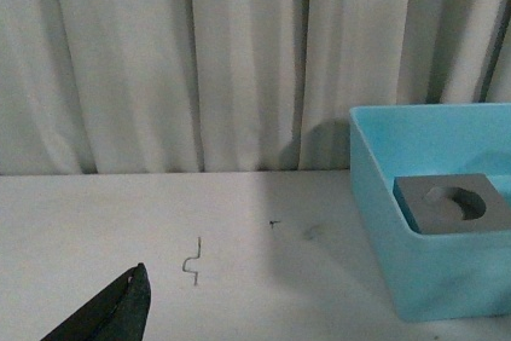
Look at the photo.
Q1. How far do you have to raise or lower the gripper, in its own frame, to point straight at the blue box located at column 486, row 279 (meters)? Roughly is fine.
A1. The up/down move of the end effector in its own frame that lines it up with the blue box located at column 486, row 279 is 0.20 meters down.

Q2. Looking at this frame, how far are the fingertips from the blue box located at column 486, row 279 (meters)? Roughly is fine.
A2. Around 0.33 meters to the blue box located at column 486, row 279.

